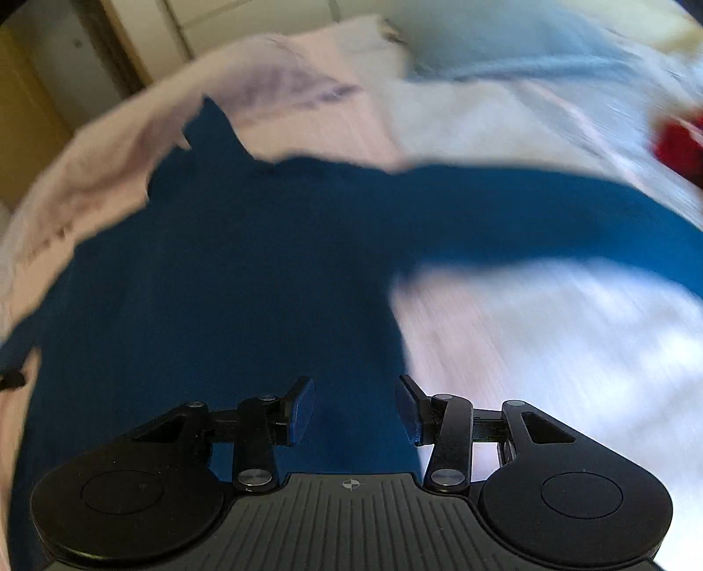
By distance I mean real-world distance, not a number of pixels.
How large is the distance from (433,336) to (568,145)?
28.6 cm

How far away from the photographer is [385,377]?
19.5 cm

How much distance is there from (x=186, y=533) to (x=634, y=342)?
10.04 inches

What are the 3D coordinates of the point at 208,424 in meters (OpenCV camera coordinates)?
(-0.041, 0.034, 0.079)

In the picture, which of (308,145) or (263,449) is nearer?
(263,449)

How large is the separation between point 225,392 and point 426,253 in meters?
0.178

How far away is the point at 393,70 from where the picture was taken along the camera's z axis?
1.440ft

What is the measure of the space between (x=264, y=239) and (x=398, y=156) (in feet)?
0.548

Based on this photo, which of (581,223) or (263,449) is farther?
(581,223)

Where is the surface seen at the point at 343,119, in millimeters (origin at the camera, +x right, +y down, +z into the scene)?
(-15, -241, 382)

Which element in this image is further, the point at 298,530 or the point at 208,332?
the point at 208,332

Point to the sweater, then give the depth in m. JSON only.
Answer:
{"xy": [219, 285], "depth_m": 0.262}

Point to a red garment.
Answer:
(676, 145)

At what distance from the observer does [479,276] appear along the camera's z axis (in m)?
0.218

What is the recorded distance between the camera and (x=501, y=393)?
0.574ft

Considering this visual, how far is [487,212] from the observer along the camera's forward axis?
24.6 cm

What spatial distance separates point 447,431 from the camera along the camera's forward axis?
73 millimetres

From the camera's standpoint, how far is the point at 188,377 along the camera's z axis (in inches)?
8.66

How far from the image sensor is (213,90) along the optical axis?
41.2 centimetres
